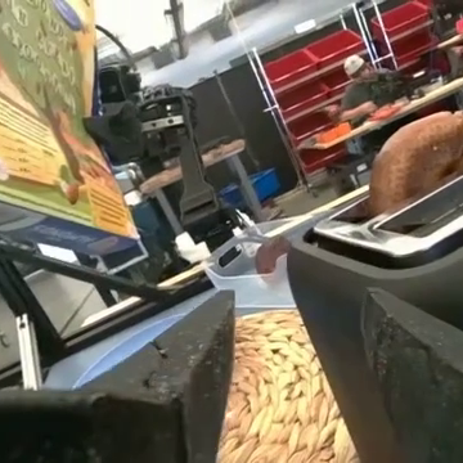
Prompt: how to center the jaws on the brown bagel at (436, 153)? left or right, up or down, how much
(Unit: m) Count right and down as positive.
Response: 0.082, -0.019

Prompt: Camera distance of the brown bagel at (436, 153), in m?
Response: 0.217

